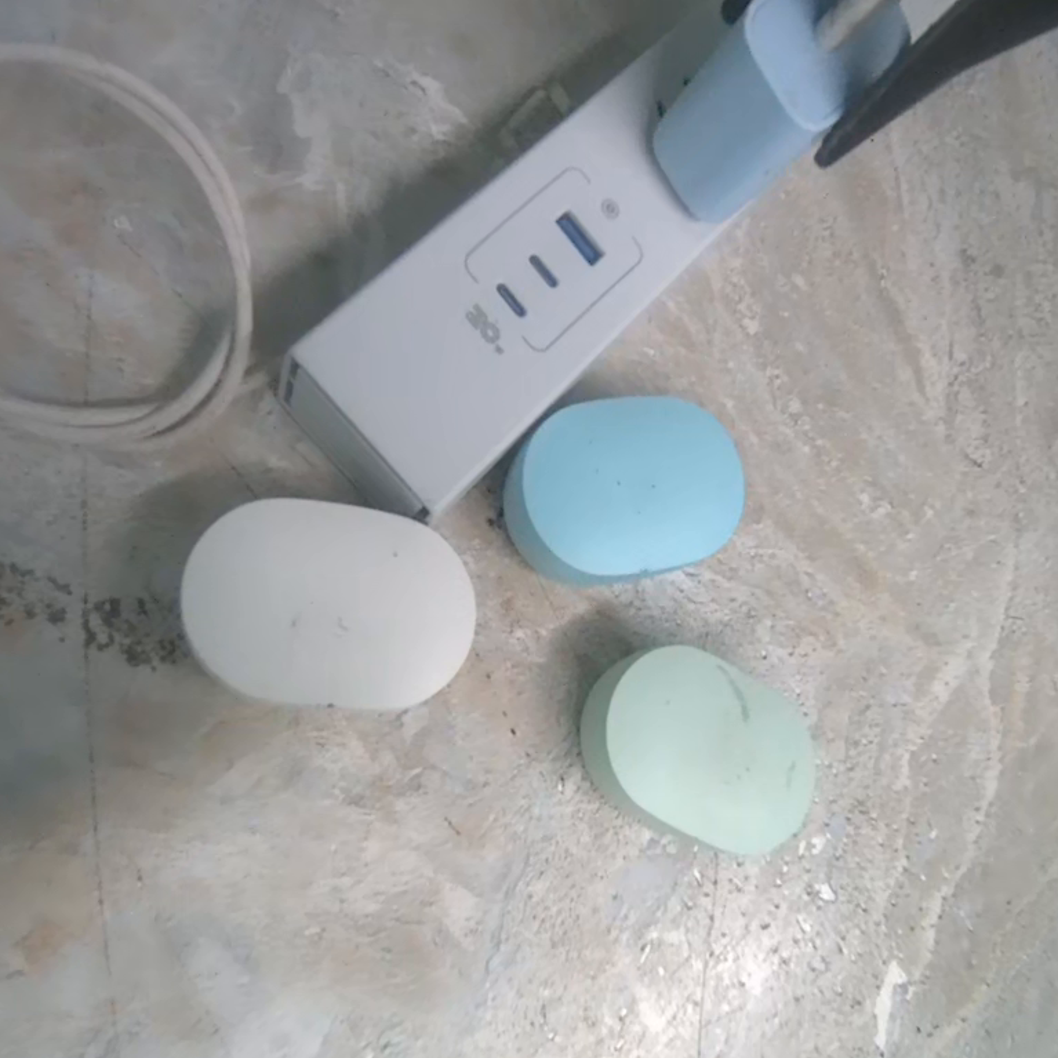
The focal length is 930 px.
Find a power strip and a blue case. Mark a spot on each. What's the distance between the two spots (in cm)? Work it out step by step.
Power strip: at (464, 340), depth ≈ 20.2 cm
Blue case: at (629, 472), depth ≈ 22.0 cm
Difference across the image ≈ 4.4 cm
Depth difference = 22.0 - 20.2 = 1.8 cm
Total distance = √(difference across the image² + depth difference²) = √(4.4² + 1.8²) = 4.8 cm
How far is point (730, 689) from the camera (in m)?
0.23
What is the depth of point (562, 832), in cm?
23.3
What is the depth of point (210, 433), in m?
0.21
